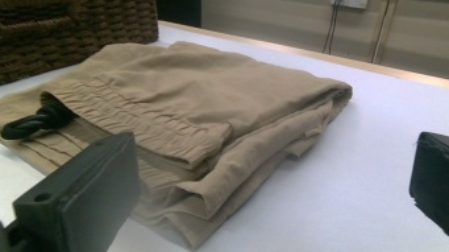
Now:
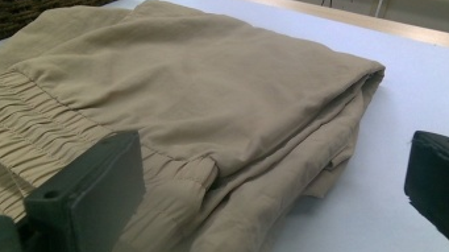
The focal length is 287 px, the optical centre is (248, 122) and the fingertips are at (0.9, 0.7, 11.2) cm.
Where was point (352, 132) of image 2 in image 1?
[320, 119]
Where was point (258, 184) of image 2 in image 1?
[255, 138]
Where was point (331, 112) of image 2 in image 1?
[307, 108]
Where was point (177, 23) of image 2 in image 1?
[201, 55]
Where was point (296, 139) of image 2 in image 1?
[282, 118]
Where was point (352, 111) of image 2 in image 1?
[322, 108]
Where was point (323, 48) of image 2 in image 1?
[308, 74]
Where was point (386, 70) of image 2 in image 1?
[353, 90]
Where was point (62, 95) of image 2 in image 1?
[126, 94]
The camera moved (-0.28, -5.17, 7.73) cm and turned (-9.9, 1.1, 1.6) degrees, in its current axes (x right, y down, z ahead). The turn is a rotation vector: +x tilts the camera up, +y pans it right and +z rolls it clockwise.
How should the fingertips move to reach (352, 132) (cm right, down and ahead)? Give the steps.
Match in image 1: (320, 119)
Lens distortion: small
Without the rotation = (320, 119) rotated by (9.9, -1.1, -1.6) degrees = (315, 67)
Shift in y = 67 - 132 = -65 px
Pixels from centre = 67 - 122 = -55 px
Depth = (focal length * move down - pixels from centre * move ahead) / shift = (287 * (-5.17) - (-55) * 7.73) / (-65) = (-1483.79 - (-425.15)) / (-65) = -1058.64 / (-65) = 16.3 cm
Right of the camera = (x - centre x) * depth / focal length = (352 - 248) * 16.3 / 287 = 5.9 cm
Down from the camera = (y - centre y) * depth / focal length = (132 - 122) * 16.3 / 287 = 0.6 cm
Offset = (right, down, depth) - fingertips = (5.9, 0.6, 16.3) - (0.9, 0.7, 11.2) = (5.0, -0.1, 5.1) cm
Between the fingers? no
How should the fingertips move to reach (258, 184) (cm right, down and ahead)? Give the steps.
Match in image 1: (255, 138)
Lens distortion: small
Without the rotation = (255, 138) rotated by (9.9, -1.1, -1.6) degrees = (249, 88)
Shift in y = 88 - 184 = -96 px
Pixels from centre = 88 - 122 = -34 px
Depth = (focal length * move down - pixels from centre * move ahead) / shift = (287 * (-5.17) - (-34) * 7.73) / (-96) = (-1483.79 - (-262.82)) / (-96) = -1220.97 / (-96) = 12.7 cm
Right of the camera = (x - centre x) * depth / focal length = (258 - 248) * 12.7 / 287 = 0.4 cm
Down from the camera = (y - centre y) * depth / focal length = (184 - 122) * 12.7 / 287 = 2.7 cm
Offset = (right, down, depth) - fingertips = (0.4, 2.7, 12.7) - (0.9, 0.7, 11.2) = (-0.5, 2.0, 1.5) cm
Between the fingers? no
